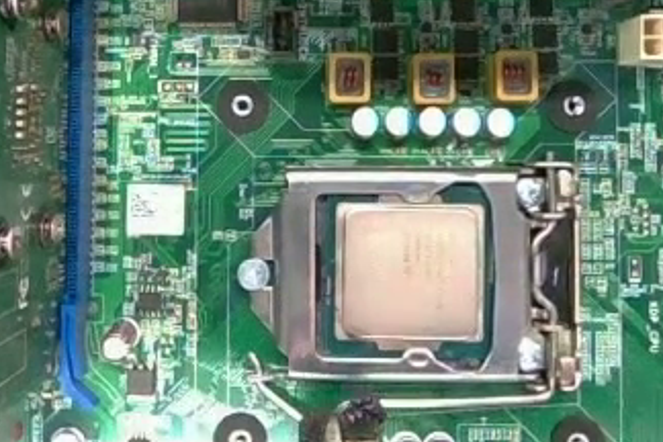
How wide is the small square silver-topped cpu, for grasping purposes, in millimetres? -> 32 mm
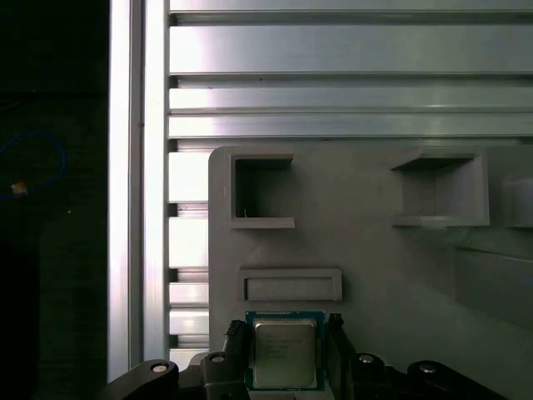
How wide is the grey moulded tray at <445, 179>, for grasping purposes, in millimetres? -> 46 mm
